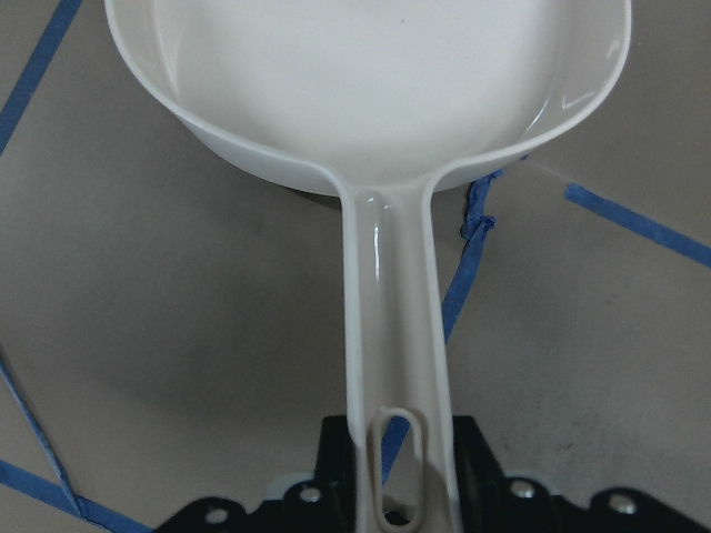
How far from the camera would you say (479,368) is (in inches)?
10.16

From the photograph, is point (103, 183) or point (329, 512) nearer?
point (329, 512)

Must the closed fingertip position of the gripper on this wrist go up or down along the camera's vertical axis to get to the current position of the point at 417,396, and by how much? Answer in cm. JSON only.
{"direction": "up", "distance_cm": 2.1}

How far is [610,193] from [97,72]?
26.9cm

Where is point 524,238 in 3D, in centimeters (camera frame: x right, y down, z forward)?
(8.5, -1.6, 26.4)

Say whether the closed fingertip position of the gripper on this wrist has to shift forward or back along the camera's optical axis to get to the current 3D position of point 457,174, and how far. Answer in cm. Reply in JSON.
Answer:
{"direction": "forward", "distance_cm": 2.2}

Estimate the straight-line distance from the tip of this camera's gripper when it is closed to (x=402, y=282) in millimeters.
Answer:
53

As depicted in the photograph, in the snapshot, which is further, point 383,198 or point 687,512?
point 687,512

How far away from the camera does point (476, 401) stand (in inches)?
10.11

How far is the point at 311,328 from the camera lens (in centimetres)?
25.5

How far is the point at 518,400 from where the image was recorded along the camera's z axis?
0.26 metres

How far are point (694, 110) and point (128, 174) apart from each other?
0.30m

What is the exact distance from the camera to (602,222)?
267mm

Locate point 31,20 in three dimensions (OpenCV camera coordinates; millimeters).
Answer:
(-165, -125, 258)

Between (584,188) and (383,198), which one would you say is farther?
(584,188)

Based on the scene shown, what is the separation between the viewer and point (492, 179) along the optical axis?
26.5 centimetres

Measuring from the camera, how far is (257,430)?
0.25 meters

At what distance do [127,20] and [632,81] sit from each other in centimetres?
24.6

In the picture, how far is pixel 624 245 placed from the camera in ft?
0.87

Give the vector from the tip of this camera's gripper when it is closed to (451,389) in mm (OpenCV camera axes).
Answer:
(34, 3, 97)

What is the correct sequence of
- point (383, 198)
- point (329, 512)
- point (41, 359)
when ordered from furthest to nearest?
point (41, 359) > point (383, 198) > point (329, 512)

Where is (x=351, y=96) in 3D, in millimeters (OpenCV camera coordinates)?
(-3, -73, 217)

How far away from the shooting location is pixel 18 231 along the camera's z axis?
0.25 m

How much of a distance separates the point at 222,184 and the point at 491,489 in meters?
0.20

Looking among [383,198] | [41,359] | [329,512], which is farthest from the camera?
[41,359]

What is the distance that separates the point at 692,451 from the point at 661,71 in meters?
0.20

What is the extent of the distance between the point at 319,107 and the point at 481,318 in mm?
129
